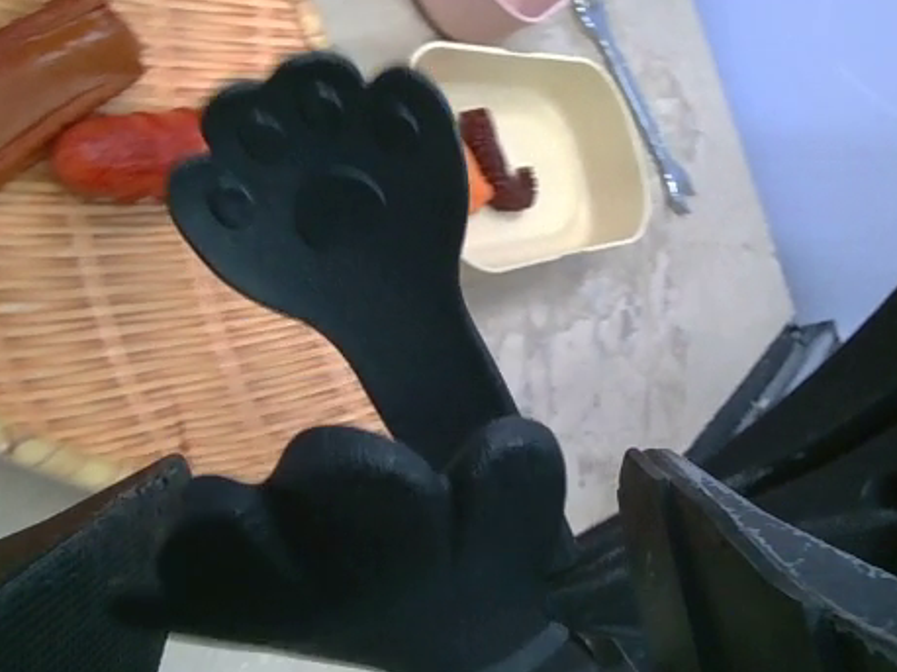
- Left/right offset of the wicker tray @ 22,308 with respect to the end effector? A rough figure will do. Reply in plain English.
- The arm's lateral step to align the jaws with the wicker tray @ 22,308 is 12 centimetres left.
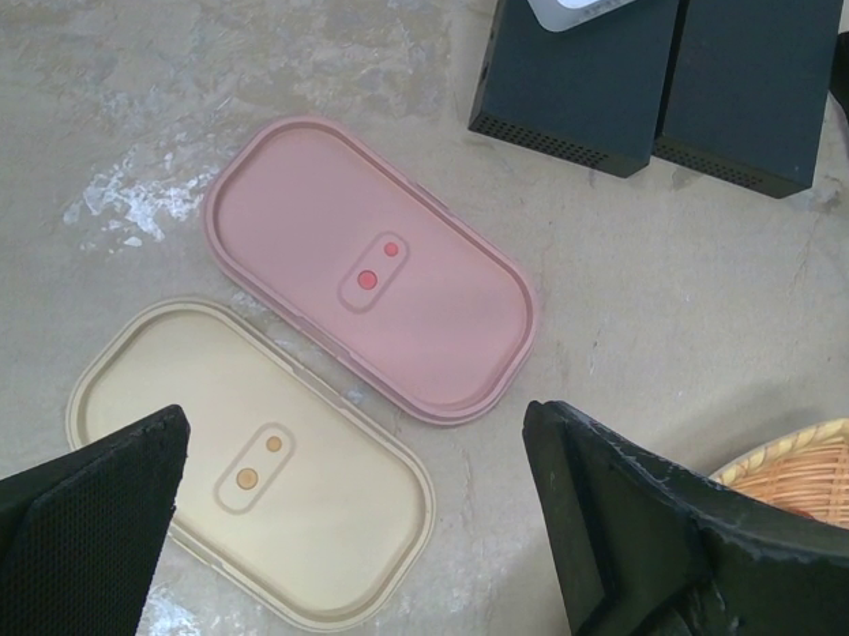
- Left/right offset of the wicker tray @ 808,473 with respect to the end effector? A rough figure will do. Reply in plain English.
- The arm's lateral step to align the jaws with the wicker tray @ 808,473 is 23 centimetres right.
